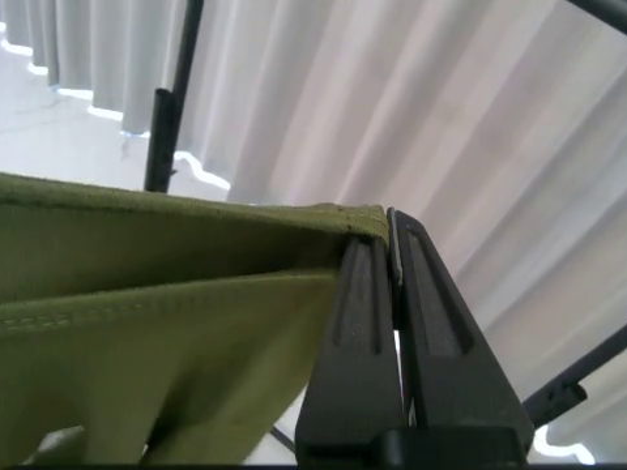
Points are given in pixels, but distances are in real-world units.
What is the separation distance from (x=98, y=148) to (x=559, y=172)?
1570 millimetres

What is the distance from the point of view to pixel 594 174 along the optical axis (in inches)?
38.05

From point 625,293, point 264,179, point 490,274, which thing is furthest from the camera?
point 264,179

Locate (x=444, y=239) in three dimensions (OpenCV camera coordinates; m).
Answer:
(0.406, 0.014, 1.275)

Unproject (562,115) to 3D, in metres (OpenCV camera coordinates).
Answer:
(0.594, -0.285, 0.955)

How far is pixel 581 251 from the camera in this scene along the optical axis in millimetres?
1055

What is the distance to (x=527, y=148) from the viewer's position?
1.038 meters

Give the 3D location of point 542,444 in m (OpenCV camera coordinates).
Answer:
(0.759, 0.695, 1.330)

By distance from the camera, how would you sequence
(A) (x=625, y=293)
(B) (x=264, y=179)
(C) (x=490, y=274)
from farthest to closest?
1. (B) (x=264, y=179)
2. (C) (x=490, y=274)
3. (A) (x=625, y=293)

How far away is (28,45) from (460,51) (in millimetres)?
1793

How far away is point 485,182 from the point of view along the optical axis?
114.0cm

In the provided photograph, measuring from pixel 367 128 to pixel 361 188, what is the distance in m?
0.194

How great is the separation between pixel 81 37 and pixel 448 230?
154.8cm

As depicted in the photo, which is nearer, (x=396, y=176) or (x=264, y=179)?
(x=396, y=176)

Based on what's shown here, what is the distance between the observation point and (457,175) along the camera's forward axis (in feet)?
3.872

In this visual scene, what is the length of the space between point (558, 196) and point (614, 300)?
33.3 centimetres

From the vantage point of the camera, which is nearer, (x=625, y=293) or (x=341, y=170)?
(x=625, y=293)

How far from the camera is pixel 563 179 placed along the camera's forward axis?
1.009 meters

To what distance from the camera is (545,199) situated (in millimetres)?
1054

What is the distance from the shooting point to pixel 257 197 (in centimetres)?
162.8

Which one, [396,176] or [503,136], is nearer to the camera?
[503,136]

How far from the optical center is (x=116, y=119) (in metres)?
1.799

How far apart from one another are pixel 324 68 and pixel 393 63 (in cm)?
23.0
